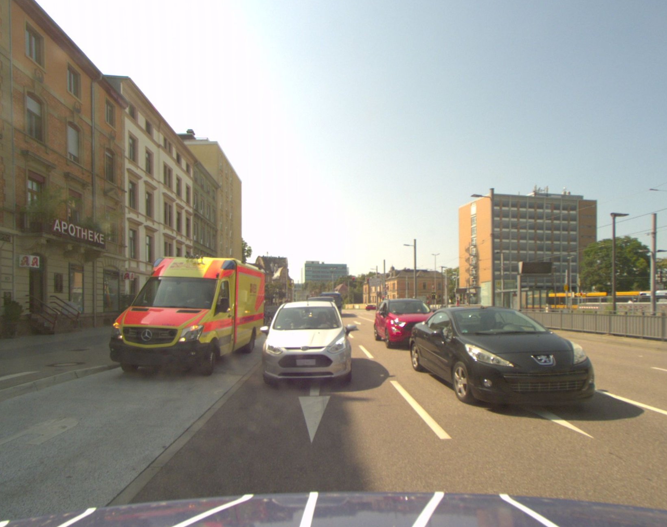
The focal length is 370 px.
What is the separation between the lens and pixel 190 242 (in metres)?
38.1

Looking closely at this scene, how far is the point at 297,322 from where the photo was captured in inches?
338

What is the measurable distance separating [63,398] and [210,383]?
2578 mm

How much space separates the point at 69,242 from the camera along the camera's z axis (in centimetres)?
1772

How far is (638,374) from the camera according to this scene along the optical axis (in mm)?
8213

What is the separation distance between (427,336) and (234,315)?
472cm

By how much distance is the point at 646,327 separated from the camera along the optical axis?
1299 cm

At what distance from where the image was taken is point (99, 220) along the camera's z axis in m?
20.5

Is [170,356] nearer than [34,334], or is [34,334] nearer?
[170,356]

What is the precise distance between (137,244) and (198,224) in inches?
573

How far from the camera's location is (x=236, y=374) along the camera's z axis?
8.43 m

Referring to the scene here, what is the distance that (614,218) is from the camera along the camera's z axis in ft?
48.7

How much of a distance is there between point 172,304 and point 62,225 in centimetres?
1230

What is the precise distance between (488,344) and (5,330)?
18.5 metres

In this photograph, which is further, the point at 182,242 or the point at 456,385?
the point at 182,242

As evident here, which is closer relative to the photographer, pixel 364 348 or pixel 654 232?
pixel 364 348

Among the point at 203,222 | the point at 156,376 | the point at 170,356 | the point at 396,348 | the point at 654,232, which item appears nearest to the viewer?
the point at 170,356

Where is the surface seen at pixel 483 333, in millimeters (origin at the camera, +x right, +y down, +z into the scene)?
(2699, 1292, 6782)

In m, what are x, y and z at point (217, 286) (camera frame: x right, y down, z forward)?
(-2.69, 0.55, 8.36)

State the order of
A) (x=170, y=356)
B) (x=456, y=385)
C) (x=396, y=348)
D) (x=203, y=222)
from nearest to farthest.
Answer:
(x=456, y=385) → (x=170, y=356) → (x=396, y=348) → (x=203, y=222)

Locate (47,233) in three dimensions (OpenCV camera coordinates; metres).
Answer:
(-12.94, -1.33, 16.28)

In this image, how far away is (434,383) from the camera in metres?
7.25

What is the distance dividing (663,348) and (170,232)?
107 feet
